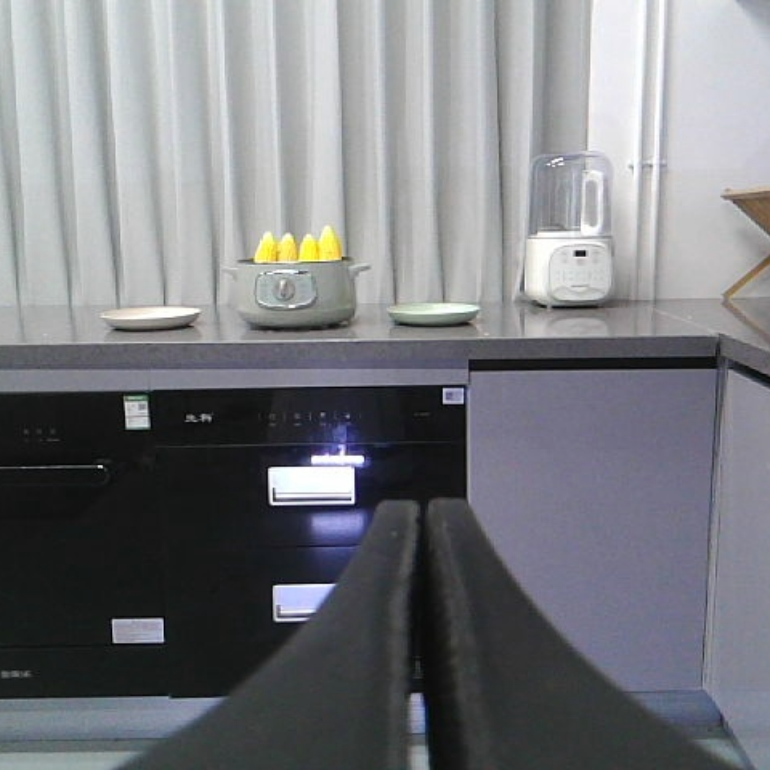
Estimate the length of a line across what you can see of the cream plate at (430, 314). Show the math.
Physical size ≈ 17.4 cm
Endpoints: (390, 314), (475, 314)
Size in the image = 475 - 390 = 85 px
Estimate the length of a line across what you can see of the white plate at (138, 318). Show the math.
Physical size ≈ 17.8 cm
Endpoints: (101, 318), (194, 318)
Size in the image = 194 - 101 = 93 px
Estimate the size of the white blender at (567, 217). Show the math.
Physical size ≈ 35.7 cm
Endpoints: (567, 154), (567, 305)
Size in the image = 305 - 154 = 151 px
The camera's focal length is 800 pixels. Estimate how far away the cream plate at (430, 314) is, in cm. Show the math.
Distance = focal length * physical size / size in the image = 800 * 17.4 / 85 = 163.8 cm
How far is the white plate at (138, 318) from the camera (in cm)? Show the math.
Distance = focal length * physical size / size in the image = 800 * 17.8 / 93 = 153.1 cm
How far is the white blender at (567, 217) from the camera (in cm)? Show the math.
Distance = focal length * physical size / size in the image = 800 * 35.7 / 151 = 189.1 cm
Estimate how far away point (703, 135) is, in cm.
201.6
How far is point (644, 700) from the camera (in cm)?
161.9
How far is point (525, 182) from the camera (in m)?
2.027
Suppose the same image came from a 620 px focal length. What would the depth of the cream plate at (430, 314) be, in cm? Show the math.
Distance = focal length * physical size / size in the image = 620 * 17.4 / 85 = 126.9 cm
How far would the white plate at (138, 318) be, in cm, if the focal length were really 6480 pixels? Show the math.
Distance = focal length * physical size / size in the image = 6480 * 17.8 / 93 = 1240.3 cm
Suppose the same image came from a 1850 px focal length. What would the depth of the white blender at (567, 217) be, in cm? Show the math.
Distance = focal length * physical size / size in the image = 1850 * 35.7 / 151 = 437.4 cm
